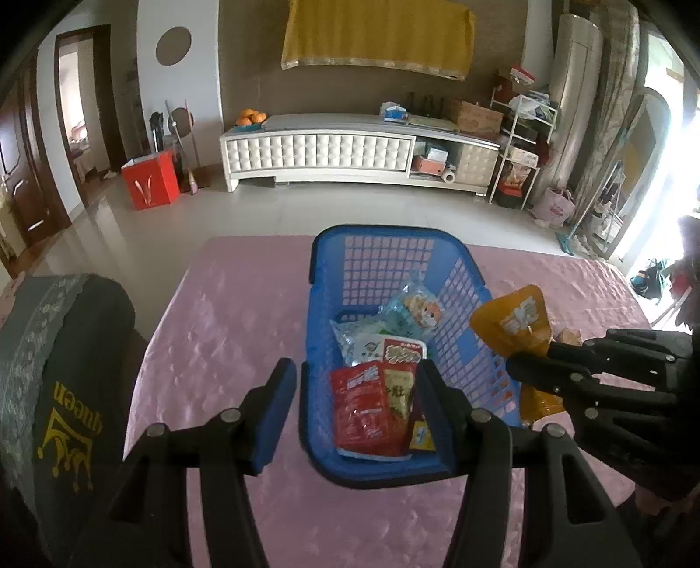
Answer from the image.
The distance between the lens and the red box at (151, 179) is 124cm.
The distance between the lens and the red pack at (362, 401) is 26cm.
The distance between the lens and the spot at pixel (376, 492) is 23cm.
The distance between the lens and the blue plastic basket at (376, 249) is 33cm.
The distance between the lens and the white cabinet at (328, 148) is 137cm.
The distance between the lens and the spot at pixel (452, 229) is 136cm.
The spot at pixel (419, 238) is at a depth of 32cm.
